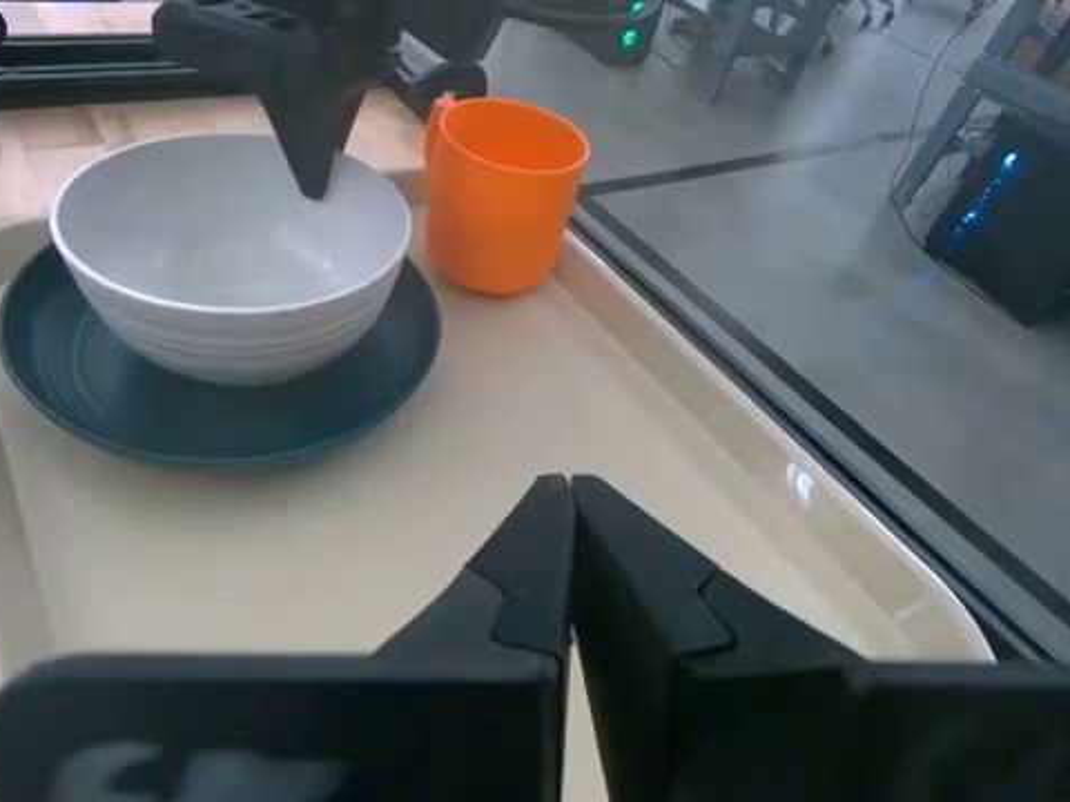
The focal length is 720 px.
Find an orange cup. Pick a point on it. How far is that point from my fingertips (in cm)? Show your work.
Where the fingertips would meet: pixel (569, 517), depth ≈ 10.9 cm
Orange cup: pixel (502, 190), depth ≈ 38.6 cm
Forward = object depth - fingertip depth = 38.6 - 10.9 = 27.7 cm
Right of the fingertips ≈ -0.9 cm
Down from the fingertips ≈ -12.9 cm
Distance = √(forward² + right² + down²) = √(27.7² + (-0.9)² + (-12.9)²) = 30.6 cm
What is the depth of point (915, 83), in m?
3.951
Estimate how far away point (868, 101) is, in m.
3.707
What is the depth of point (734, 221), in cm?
252.4
